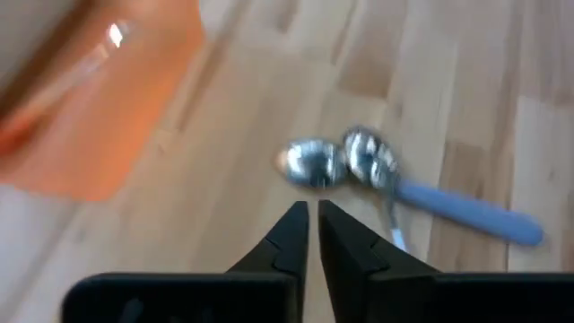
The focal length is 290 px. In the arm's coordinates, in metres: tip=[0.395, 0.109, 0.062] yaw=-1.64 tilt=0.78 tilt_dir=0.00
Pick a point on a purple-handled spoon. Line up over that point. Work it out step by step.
Purple-handled spoon: pixel (466, 211)
Where the gripper would land: (315, 246)
Gap right in the picture: about 0.092 m
Gap up in the picture: about 0.018 m
Picture right, in the arm's axes = (cos(yaw), sin(yaw)) = (cos(-1.64), sin(-1.64)) = (-0.069, -0.998)
Picture up, in the arm's axes = (-sin(yaw), cos(yaw)) = (0.998, -0.069)
Move = gap right * picture right + gap up * picture up = 0.092 * (-0.069, -0.998) + 0.018 * (0.998, -0.069) = (0.012, -0.093) m
Goal = tip + move = (0.395, 0.109) + (0.012, -0.093) = (0.407, 0.016) m
Distance to move = sqrt(0.012^2 + (-0.093)^2) = 0.094 m
Lined up before the move (within 0.02 m)? 0.094 >= 0.02, so no
